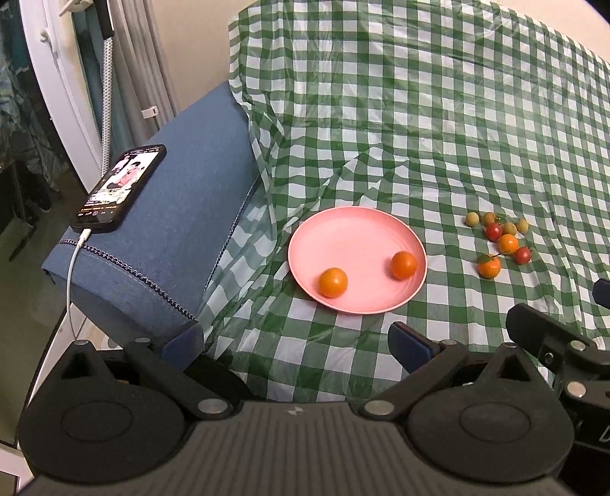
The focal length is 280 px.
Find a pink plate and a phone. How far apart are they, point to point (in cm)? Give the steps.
Pink plate: pixel (355, 229), depth ≈ 44.4 cm
Phone: pixel (122, 187), depth ≈ 28.0 cm
Offset in the image plane ≈ 29.9 cm
Depth offset = 44.4 − 28.0 = 16.4 cm
Distance = √(offset in the image plane² + depth offset²) = √(29.9² + 16.4²) = 34.1 cm
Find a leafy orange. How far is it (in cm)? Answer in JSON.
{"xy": [489, 266], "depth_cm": 35.6}
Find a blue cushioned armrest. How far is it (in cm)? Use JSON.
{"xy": [183, 214], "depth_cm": 31.0}
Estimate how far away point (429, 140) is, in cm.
57.7
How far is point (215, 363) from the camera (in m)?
0.310
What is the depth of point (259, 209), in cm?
46.4
